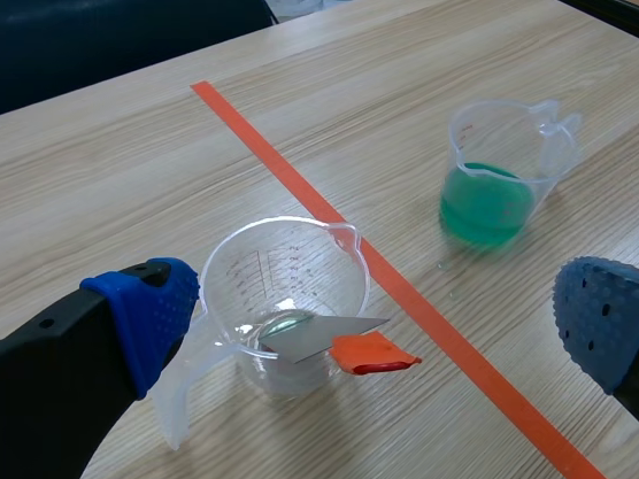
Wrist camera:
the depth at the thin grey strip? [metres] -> Estimated at 0.230 meters.
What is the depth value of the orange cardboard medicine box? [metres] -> I don't see any orange cardboard medicine box in this image.
